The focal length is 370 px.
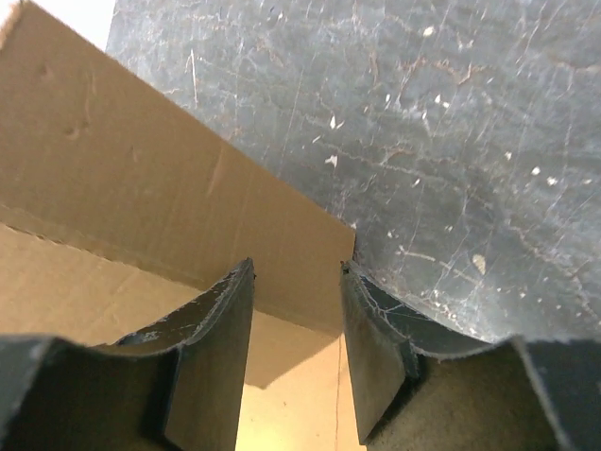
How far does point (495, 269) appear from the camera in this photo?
16.6 centimetres

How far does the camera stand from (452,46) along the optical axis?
0.183m

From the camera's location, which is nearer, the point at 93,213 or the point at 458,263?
the point at 93,213

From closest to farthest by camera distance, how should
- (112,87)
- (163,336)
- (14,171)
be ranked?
1. (163,336)
2. (14,171)
3. (112,87)

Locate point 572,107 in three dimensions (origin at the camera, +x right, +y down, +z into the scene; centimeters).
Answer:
(10.9, -4.7, 14.6)

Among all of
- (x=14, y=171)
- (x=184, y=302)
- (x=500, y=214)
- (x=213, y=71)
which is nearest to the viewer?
(x=14, y=171)

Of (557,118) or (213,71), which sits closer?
(557,118)

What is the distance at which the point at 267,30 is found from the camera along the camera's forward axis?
0.296 m

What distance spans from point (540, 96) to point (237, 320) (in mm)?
153

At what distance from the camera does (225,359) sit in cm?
8.7

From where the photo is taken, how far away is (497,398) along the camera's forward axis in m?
0.037

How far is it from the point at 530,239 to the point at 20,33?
19.5 cm

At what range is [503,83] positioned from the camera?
0.543ft

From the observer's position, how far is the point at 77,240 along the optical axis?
112 mm

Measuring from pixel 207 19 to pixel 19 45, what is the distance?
0.311m

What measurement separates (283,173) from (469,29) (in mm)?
148

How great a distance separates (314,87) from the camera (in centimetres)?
25.6

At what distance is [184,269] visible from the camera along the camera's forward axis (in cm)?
13.6

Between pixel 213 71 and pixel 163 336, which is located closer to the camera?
pixel 163 336

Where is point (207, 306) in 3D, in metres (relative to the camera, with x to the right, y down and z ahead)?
(-0.024, 0.021, 0.094)

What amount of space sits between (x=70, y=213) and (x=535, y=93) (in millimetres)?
183

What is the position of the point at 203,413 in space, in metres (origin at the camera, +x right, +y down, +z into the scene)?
(-0.019, 0.037, 0.071)

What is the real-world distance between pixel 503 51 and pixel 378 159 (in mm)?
79
